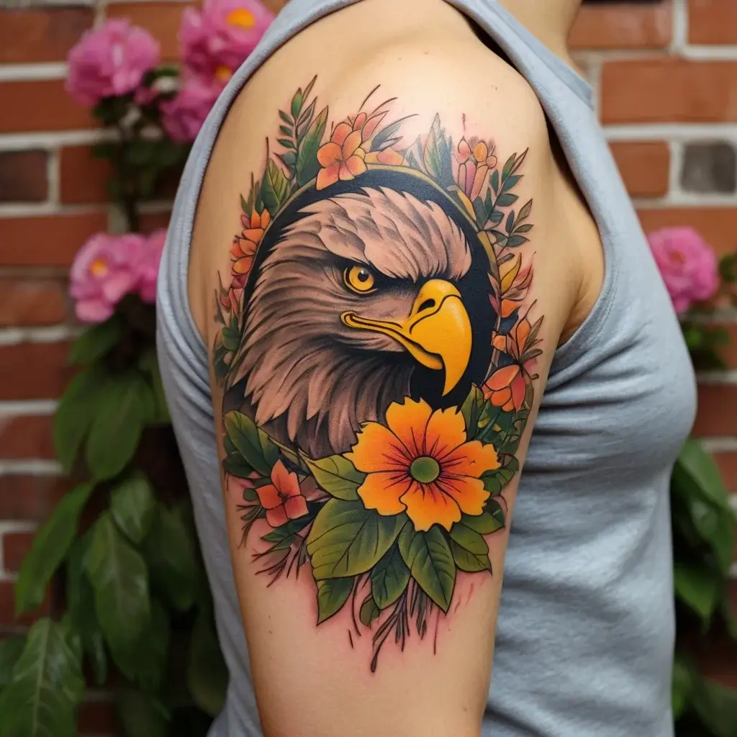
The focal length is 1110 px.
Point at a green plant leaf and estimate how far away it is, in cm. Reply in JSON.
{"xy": [118, 587], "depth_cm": 101.6}
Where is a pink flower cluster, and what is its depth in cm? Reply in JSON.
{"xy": [114, 272], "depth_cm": 106.1}
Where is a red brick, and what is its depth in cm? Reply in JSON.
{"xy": [643, 166], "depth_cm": 114.6}
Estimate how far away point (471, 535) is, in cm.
63.4
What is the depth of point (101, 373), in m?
1.100
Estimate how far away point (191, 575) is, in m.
1.066
